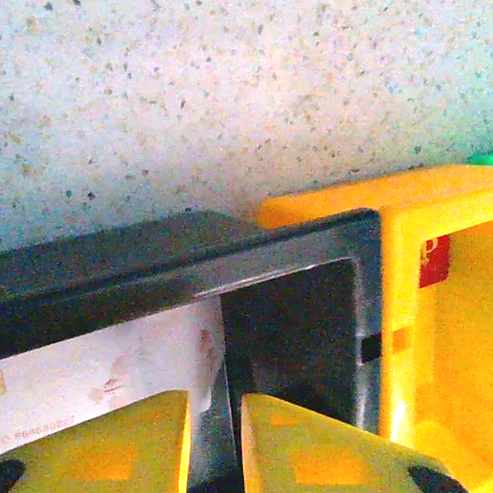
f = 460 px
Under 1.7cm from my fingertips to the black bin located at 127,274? No.
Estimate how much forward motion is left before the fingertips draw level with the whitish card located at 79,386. ~5.1cm.
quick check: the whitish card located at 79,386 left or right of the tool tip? Left.
